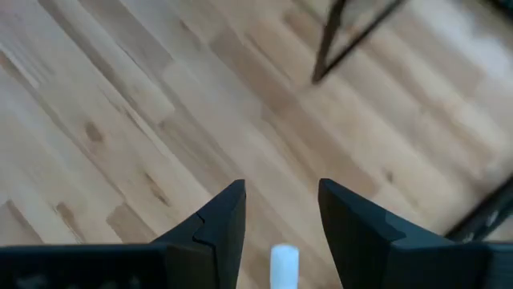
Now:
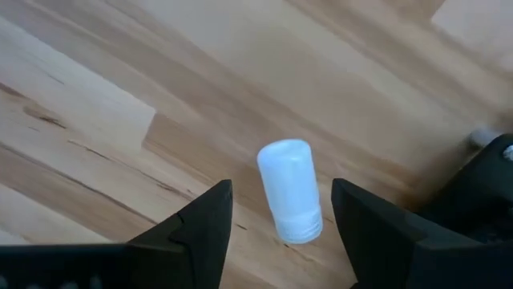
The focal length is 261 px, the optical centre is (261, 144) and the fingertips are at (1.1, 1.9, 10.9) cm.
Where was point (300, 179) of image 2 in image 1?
[291, 267]
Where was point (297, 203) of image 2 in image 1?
[286, 280]
